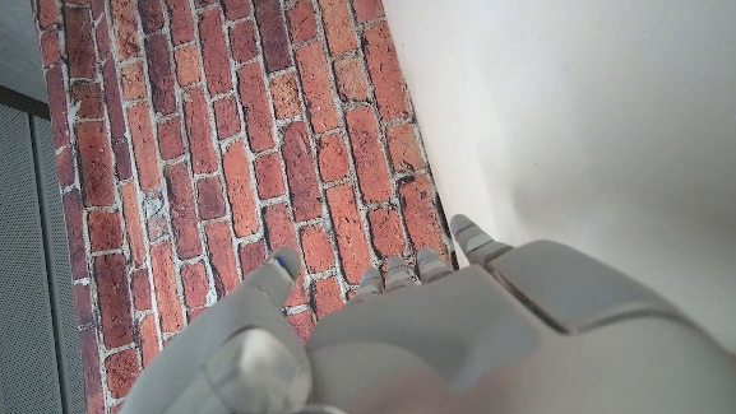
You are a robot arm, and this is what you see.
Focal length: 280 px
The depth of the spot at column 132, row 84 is 62.7 cm.
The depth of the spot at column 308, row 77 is 58.4 cm.
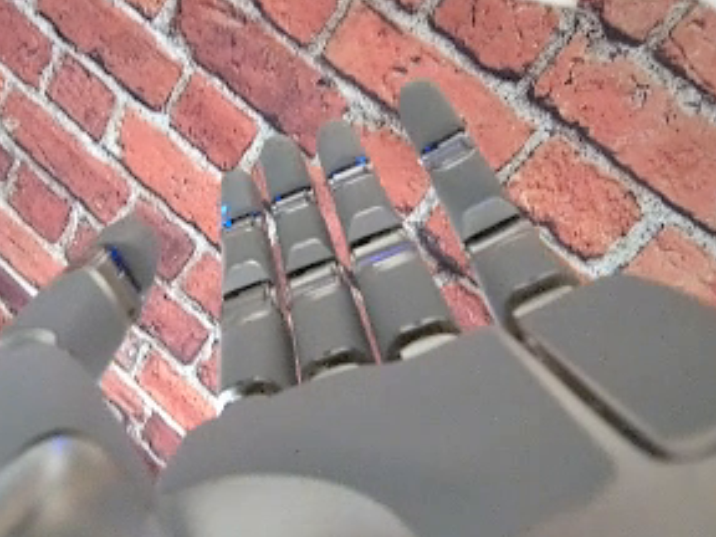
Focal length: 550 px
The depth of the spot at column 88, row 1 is 50.8 cm.
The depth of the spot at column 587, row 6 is 44.6 cm.
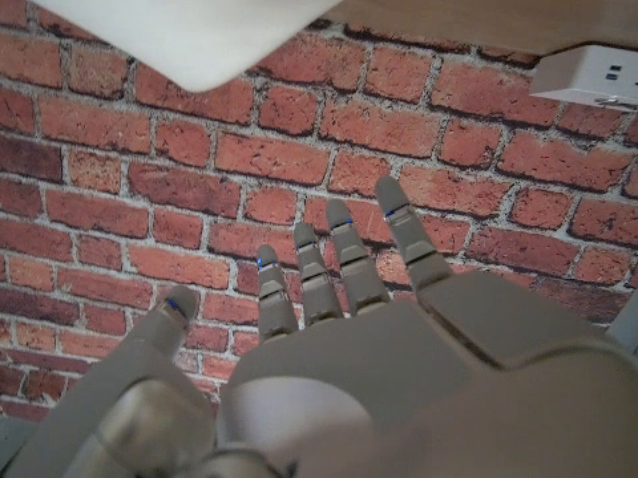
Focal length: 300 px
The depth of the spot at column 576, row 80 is 40.4 cm.
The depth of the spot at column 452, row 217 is 53.3 cm.
